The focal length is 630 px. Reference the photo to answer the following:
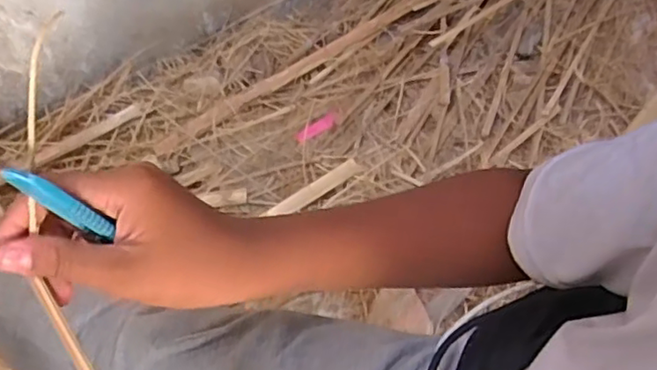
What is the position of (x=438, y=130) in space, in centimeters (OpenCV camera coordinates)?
(18.1, -8.9, 103.1)

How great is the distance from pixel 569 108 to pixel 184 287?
0.861m

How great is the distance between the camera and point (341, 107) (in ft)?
3.580

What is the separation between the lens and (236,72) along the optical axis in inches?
44.78

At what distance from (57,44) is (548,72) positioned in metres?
0.835

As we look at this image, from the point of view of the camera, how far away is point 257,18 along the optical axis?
1.215 meters

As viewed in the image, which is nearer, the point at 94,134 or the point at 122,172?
the point at 122,172

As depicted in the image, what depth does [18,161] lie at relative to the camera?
1.057 metres

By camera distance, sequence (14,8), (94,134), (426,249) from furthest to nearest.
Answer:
(94,134) → (14,8) → (426,249)

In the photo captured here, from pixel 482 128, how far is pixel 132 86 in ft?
2.045

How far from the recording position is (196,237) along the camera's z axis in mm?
342

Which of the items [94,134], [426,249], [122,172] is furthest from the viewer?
[94,134]

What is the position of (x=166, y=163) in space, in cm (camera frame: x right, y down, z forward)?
(-27.3, -3.6, 105.0)

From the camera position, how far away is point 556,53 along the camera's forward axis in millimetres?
1125

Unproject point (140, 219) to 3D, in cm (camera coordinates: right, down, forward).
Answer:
(-10.1, 1.9, 33.6)

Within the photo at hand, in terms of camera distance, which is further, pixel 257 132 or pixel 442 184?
pixel 257 132

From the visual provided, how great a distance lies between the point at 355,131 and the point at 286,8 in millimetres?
352

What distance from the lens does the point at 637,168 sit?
0.327 m

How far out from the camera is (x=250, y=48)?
3.841ft

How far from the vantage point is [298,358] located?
0.536 m

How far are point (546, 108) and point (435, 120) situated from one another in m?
0.181

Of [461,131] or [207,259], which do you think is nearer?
[207,259]

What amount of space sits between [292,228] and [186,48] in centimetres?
88.8
